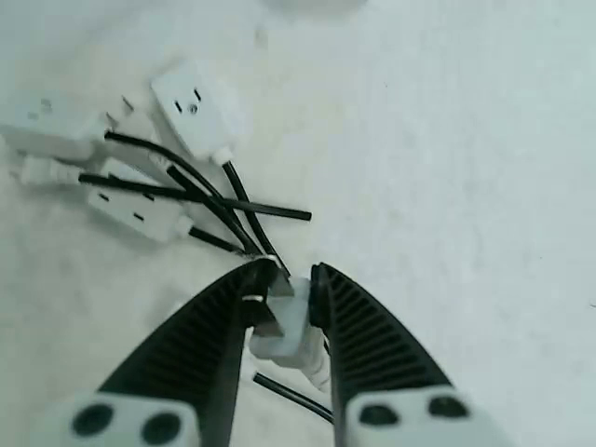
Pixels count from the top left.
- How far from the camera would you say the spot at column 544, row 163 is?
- 9.2 in.
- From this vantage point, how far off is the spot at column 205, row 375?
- 3.5 in.
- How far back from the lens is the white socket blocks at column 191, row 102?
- 8.6 in.
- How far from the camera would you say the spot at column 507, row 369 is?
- 9.1 in.
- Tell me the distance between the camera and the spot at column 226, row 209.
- 8.8 in.
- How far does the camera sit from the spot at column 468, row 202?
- 9.2 in.
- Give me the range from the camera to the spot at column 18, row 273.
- 9.5 in.
